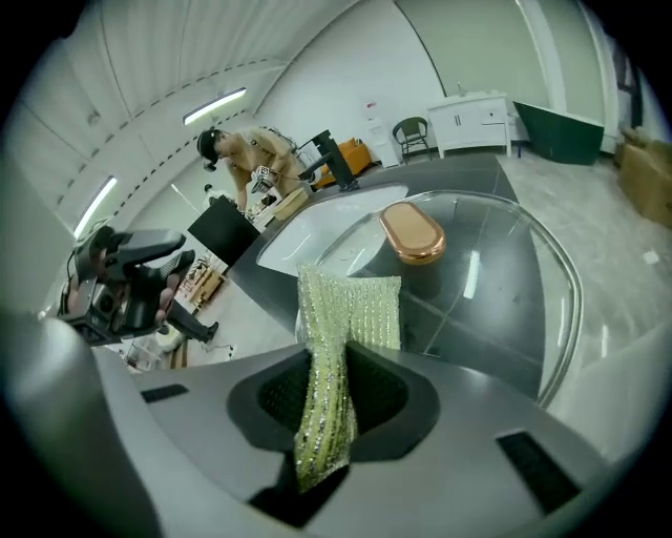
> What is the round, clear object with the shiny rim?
It looks like a glass pot lid with a copper-coloured handle.
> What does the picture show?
A gripper holds a sparkly yellow-green cloth near a clear glass lid on a dark table, in a bright room with a person working in the background.
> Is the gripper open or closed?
Closed on a sparkly cloth
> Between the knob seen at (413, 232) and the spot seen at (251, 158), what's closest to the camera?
knob
